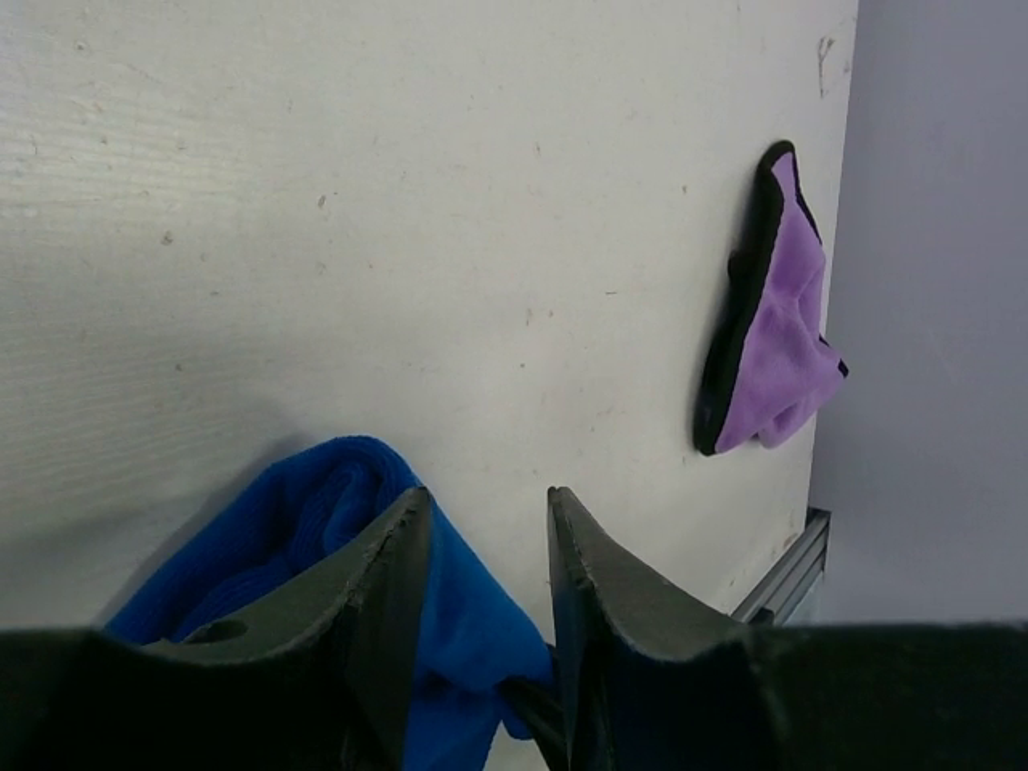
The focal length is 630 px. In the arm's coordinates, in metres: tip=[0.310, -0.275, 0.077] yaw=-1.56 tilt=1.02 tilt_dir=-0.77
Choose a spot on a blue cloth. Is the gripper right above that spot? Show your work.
Blue cloth: at (312, 501)
Where the gripper would land: (357, 451)
Error right in the image ≈ -0.013 m
Error up in the image ≈ -0.012 m
Image right, in the arm's axes = (cos(yaw), sin(yaw)) = (cos(-1.56), sin(-1.56)) = (0.011, -1.000)
Image up, in the arm's axes = (-sin(yaw), cos(yaw)) = (1.000, 0.011)
Move = error right × image right + error up × image up = -0.013 × (0.011, -1.000) + (-0.012) × (1.000, 0.011) = (-0.012, 0.013) m
New position = tip + move = (0.310, -0.275) + (-0.012, 0.013) = (0.298, -0.262) m
Distance to move = √((-0.012)² + 0.013²) = 0.018 m
Lined up (within 0.02 m)? 0.018 < 0.02, so yes
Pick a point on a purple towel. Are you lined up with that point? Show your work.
Purple towel: at (773, 370)
Where the gripper would land: (357, 451)
Error right in the image ≈ 0.291 m
Error up in the image ≈ -0.007 m (measured in the arm's xy plane; from this camera angle, the point appears above the landing spot)
Image right, in the arm's axes = (cos(yaw), sin(yaw)) = (cos(-1.56), sin(-1.56)) = (0.011, -1.000)
Image up, in the arm's axes = (-sin(yaw), cos(yaw)) = (1.000, 0.011)
Move = error right × image right + error up × image up = 0.291 × (0.011, -1.000) + (-0.007) × (1.000, 0.011) = (-0.004, -0.291) m
New position = tip + move = (0.310, -0.275) + (-0.004, -0.291) = (0.306, -0.566) m
Distance to move = √((-0.004)² + (-0.291)²) = 0.291 m
Lined up (within 0.02 m)? 0.291 ≥ 0.02, so no
